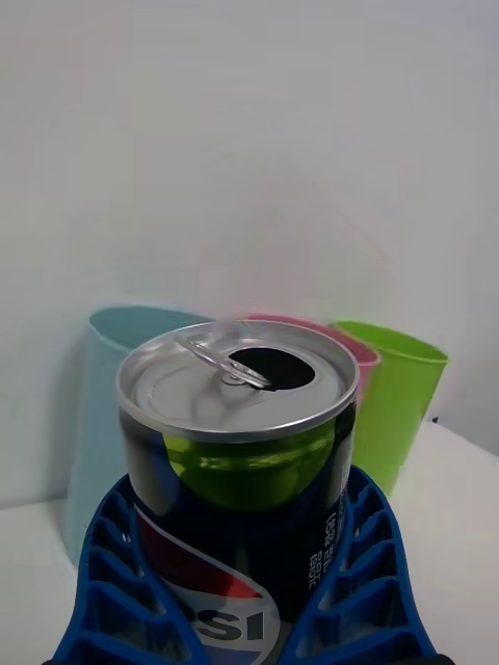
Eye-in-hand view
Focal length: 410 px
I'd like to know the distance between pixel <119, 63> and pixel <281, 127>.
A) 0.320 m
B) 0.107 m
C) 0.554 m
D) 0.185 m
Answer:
D
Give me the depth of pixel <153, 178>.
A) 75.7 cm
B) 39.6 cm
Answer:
B
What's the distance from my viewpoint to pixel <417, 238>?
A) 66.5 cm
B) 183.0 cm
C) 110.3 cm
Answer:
A
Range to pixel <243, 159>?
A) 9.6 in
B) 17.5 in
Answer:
B
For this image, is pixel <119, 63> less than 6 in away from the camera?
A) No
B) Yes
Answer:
A
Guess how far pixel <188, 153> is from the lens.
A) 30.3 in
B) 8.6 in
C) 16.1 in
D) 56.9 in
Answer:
C
